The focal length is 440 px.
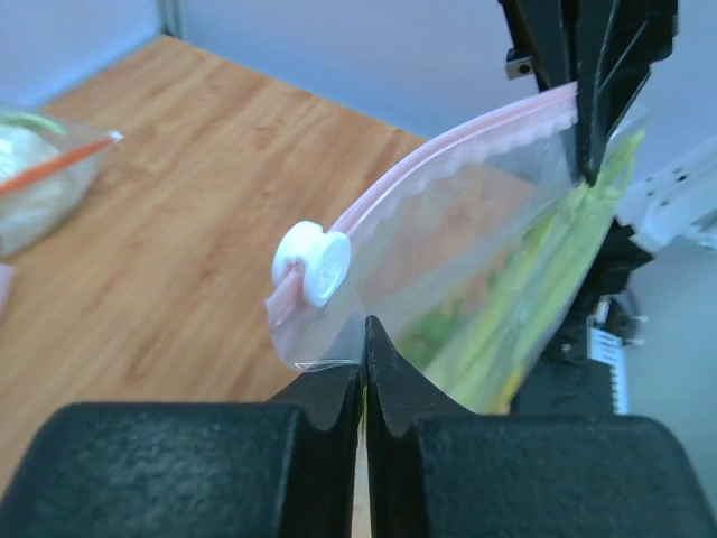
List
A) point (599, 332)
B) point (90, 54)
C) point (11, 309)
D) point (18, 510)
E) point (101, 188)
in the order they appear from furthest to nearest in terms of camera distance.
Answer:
point (90, 54) → point (599, 332) → point (101, 188) → point (11, 309) → point (18, 510)

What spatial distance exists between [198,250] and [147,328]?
0.111 m

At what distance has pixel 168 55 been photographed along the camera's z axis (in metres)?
0.731

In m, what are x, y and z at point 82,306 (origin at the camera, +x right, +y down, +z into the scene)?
(-0.285, 0.034, 0.435)

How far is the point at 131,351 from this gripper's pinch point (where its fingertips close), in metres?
0.357

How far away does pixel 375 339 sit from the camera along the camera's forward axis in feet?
0.401

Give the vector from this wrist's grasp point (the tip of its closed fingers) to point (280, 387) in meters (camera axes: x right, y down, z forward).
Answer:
(-0.083, 0.093, 0.283)

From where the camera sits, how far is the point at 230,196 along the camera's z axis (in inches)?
22.40

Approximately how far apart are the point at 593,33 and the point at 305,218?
43.8 centimetres

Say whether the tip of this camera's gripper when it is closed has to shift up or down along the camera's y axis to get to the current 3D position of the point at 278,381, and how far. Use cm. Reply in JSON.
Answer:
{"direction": "down", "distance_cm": 8.8}

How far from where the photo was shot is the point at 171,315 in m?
0.452

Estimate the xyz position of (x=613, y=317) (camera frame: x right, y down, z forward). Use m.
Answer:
(0.328, 0.060, 0.576)

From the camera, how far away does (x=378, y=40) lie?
0.712 m

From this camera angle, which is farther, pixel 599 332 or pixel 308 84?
pixel 308 84

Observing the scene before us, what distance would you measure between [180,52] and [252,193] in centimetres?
36.2

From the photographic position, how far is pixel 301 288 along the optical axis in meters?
0.099

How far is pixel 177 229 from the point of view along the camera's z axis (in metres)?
0.518

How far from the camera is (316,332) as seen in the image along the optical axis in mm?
109

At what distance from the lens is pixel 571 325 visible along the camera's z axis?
54.5 centimetres

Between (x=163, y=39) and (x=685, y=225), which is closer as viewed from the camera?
(x=685, y=225)

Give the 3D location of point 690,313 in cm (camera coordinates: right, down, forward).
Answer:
(46.7, 5.9, 62.1)

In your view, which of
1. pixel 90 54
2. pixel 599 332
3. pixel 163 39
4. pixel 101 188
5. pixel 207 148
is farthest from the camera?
pixel 163 39

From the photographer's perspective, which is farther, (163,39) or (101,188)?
(163,39)

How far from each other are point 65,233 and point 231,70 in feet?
1.368

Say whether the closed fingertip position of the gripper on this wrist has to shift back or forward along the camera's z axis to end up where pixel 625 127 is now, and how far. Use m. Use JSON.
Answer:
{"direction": "forward", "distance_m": 0.060}

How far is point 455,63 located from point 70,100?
0.579m

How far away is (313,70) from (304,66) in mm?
17
